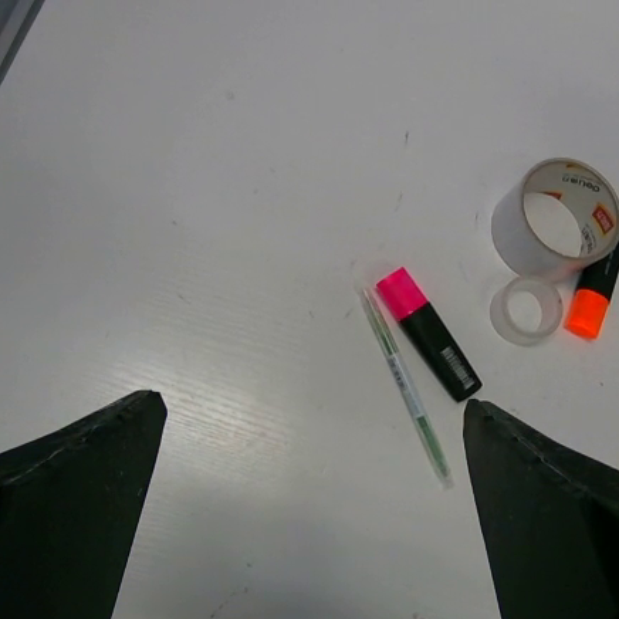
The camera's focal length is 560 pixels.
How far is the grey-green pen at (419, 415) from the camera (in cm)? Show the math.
True size ≈ 15.2 cm
Edge pixels: (363, 288), (450, 486)
Apparent size = √((450 − 363)² + (486 − 288)²) = 216 px
Depth = focal length × true size / apparent size = 560 × 15.2 / 216 = 39.4 cm
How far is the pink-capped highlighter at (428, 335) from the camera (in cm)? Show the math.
True size ≈ 2.6 cm
Edge pixels: (414, 346), (444, 325)
Apparent size = √((444 − 414)² + (346 − 325)²) = 37 px
Depth = focal length × true size / apparent size = 560 × 2.6 / 37 = 39.4 cm
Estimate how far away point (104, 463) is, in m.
0.114
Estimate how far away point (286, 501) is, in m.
0.366
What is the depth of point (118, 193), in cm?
39.3
